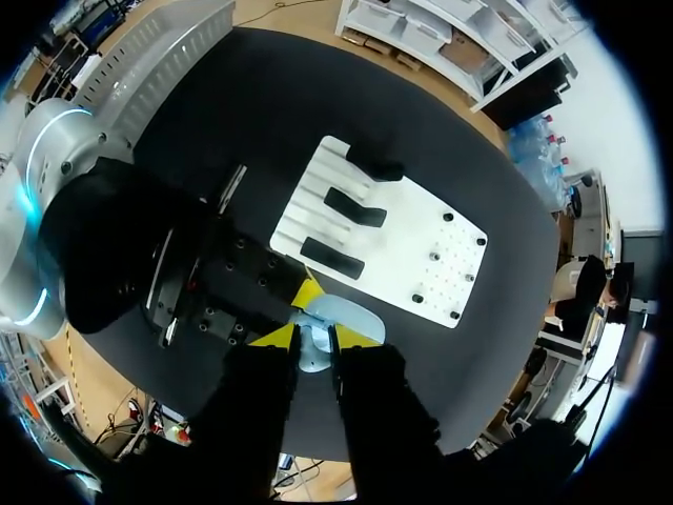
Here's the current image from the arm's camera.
The case at [339, 311] is how far from the camera? No need to be exact. Answer in a sentence.

The case at [339, 311] is at a depth of 117 millimeters.

depth of point [294, 57]
No need to be exact. Answer in a sentence.

The camera is separated from point [294, 57] by 257 millimeters.

how far away is point [391, 297] from the case at [339, 311]
No need to be exact. Tell me briefly.

Straight-line distance, the case at [339, 311] to point [391, 297]: 173 millimeters.

Checking: how far is point [361, 280] from my camera right now? No need to be exact. Answer in a sentence.

The depth of point [361, 280] is 263 millimeters.

the depth at point [472, 126]? No need to be exact. Answer in a sentence.

In this image, the depth of point [472, 126] is roughly 300 millimeters.

dist point [472, 126] to point [192, 123]? No need to be exact. Answer in a sentence.

A string stretched from point [472, 126] to point [192, 123] would measure 467 millimeters.

Give the depth of point [391, 297] relative to the camera. No need to be exact. Answer in a sentence.

From where the picture was taken, point [391, 297] is about 269 millimeters away.

